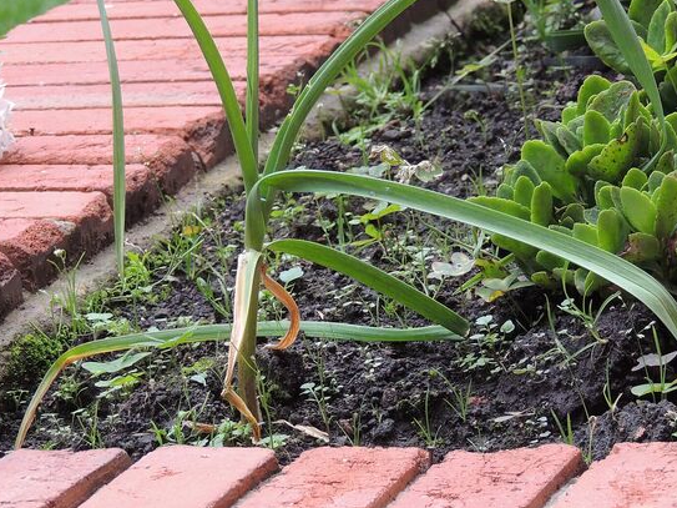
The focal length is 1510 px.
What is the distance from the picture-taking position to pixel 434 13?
3.51 m

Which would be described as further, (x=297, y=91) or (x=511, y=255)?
(x=297, y=91)

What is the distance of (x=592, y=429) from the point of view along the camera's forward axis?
1.87 metres

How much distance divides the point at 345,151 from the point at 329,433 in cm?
95

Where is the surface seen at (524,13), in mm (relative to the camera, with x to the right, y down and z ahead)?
(426, -552, 3478)

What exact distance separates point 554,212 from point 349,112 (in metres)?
0.91

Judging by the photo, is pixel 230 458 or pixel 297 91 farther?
pixel 297 91

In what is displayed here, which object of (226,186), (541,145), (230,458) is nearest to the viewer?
(230,458)

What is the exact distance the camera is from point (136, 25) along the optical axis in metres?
3.40

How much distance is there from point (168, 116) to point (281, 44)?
0.44 meters

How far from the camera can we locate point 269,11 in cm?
342

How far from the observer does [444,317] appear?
6.76ft

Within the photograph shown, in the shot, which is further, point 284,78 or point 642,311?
point 284,78

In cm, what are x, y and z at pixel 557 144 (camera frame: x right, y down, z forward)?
(33, -16, 226)

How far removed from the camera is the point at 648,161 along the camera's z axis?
217 cm

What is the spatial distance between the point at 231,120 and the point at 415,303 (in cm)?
35

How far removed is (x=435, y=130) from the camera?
2.90m

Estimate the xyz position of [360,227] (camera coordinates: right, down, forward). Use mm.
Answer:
(38, -44, 2551)

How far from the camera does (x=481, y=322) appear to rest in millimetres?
2139

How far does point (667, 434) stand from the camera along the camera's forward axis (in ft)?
5.99

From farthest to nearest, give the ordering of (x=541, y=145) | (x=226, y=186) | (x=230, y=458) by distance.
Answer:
(x=226, y=186), (x=541, y=145), (x=230, y=458)

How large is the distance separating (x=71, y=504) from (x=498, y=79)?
168cm

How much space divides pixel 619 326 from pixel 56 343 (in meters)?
0.82
